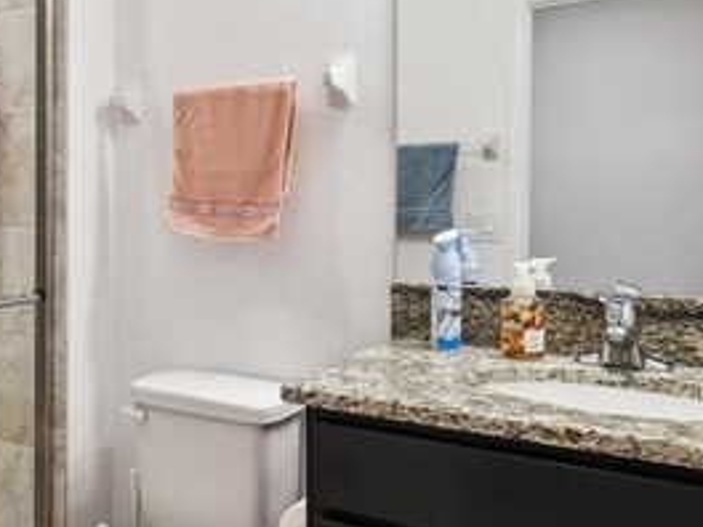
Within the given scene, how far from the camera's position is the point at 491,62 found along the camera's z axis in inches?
68.3

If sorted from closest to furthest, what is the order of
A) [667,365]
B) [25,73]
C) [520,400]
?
[520,400] < [667,365] < [25,73]

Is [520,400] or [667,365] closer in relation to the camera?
[520,400]

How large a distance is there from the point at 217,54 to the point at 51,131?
1.56ft

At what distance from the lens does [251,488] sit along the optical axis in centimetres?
174

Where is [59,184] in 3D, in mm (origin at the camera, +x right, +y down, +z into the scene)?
(-754, -203, 1957)

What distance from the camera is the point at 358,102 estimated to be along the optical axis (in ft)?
5.99

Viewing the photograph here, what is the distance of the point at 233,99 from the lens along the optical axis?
6.10 ft

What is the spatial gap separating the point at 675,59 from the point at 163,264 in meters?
1.22

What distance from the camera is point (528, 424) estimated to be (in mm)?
1175

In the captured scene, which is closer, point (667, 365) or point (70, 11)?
point (667, 365)

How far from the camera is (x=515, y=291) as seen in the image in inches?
64.9

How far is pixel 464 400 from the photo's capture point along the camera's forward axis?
4.15 ft

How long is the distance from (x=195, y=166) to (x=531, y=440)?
106 cm

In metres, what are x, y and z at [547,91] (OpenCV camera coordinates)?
(0.38, -0.35, 1.71)

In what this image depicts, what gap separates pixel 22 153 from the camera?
1.91 metres

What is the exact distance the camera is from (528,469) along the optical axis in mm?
1186

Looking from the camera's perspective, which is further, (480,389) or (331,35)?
(331,35)

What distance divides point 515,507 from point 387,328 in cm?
69

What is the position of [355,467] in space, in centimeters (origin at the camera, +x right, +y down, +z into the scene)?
(0, 31, 128)

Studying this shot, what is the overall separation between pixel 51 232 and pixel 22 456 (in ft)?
1.93

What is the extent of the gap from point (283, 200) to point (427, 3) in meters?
0.54

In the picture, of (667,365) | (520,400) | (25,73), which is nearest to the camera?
(520,400)
